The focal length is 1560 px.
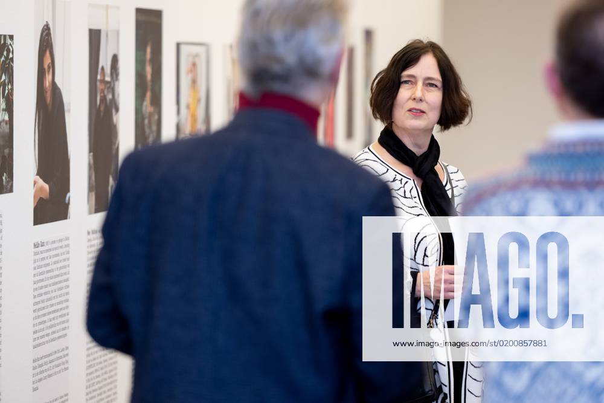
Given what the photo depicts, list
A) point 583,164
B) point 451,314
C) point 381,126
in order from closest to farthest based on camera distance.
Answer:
point 583,164
point 451,314
point 381,126

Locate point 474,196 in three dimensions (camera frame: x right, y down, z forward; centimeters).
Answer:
(37, -1, 333)

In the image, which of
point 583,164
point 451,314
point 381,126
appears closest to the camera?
point 583,164

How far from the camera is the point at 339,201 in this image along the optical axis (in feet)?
10.6

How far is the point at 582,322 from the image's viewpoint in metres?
3.36

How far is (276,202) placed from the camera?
3.27 meters

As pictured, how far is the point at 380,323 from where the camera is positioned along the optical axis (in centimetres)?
391

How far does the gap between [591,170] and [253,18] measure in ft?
2.62

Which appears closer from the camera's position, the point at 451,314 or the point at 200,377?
the point at 200,377

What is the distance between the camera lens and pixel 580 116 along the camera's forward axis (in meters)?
3.16

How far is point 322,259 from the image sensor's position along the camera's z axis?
323 centimetres

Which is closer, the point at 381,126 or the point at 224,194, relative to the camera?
the point at 224,194

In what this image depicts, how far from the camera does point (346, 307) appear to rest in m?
3.34

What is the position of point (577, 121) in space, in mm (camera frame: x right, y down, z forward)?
(557, -161, 3158)

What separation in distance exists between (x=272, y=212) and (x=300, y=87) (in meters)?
0.32

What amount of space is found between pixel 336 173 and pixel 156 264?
1.60ft

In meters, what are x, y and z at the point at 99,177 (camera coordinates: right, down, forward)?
(-1.07, -0.13, 8.26)

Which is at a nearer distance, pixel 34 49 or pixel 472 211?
pixel 472 211

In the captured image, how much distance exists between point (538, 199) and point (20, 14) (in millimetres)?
4072

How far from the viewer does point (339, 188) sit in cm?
324

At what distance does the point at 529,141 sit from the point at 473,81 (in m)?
1.07

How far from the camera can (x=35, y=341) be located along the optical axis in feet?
23.4

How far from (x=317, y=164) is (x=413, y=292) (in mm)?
2880
